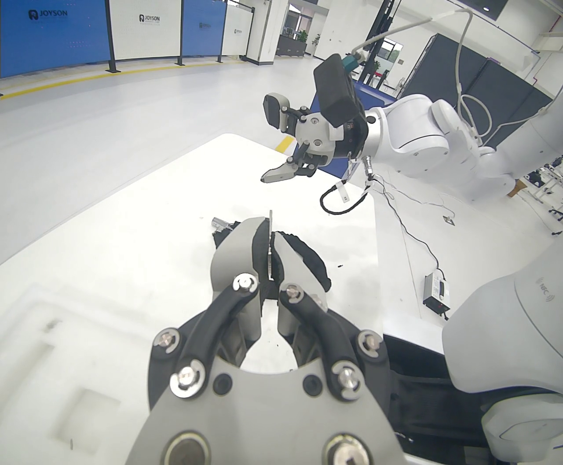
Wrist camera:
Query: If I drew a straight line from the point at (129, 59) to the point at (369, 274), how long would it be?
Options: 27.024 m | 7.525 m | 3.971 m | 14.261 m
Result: 3.971 m
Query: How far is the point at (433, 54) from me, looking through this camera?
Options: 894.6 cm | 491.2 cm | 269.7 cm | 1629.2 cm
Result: 269.7 cm
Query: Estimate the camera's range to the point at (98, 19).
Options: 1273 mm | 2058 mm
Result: 2058 mm
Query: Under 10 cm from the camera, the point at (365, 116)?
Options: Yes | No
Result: No
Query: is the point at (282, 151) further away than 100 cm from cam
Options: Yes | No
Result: Yes
